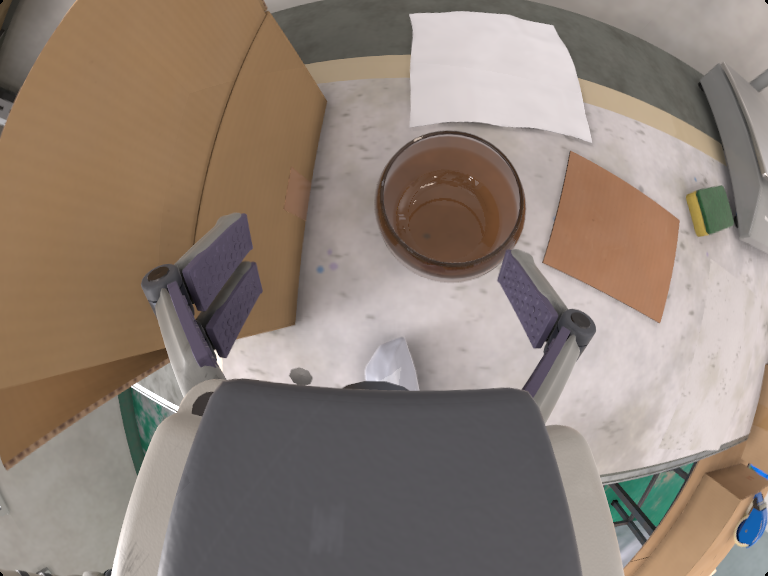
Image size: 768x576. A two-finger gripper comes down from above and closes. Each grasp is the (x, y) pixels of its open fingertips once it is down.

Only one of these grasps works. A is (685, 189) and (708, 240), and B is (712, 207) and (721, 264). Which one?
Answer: A

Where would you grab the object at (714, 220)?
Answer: [[698, 184], [714, 238]]

